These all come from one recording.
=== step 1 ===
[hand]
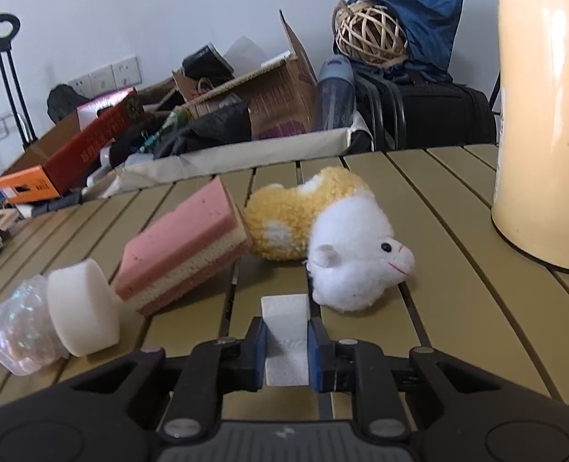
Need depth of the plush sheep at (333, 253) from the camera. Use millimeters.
190 millimeters.

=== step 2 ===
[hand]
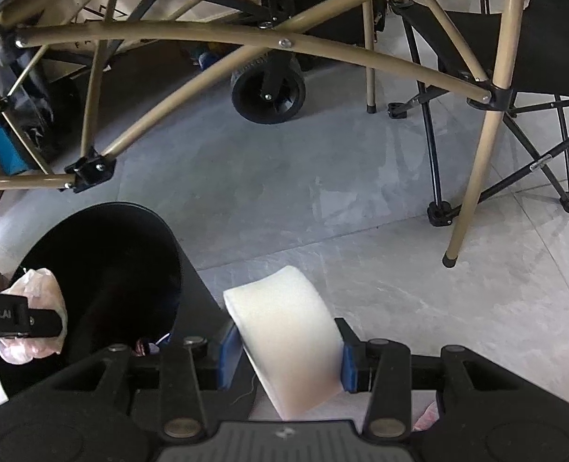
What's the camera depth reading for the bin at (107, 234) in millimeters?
338 millimeters.

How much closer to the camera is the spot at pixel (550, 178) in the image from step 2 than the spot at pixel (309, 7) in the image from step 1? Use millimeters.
362 millimeters.

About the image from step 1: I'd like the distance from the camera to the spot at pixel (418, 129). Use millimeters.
612 millimeters.

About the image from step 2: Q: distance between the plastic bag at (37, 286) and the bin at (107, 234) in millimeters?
152 millimeters.

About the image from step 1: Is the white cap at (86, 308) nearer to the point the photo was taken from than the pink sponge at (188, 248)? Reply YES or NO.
YES.

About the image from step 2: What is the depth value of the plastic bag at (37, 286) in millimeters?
192 millimeters.

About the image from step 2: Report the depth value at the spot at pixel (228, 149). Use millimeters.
766 millimeters.

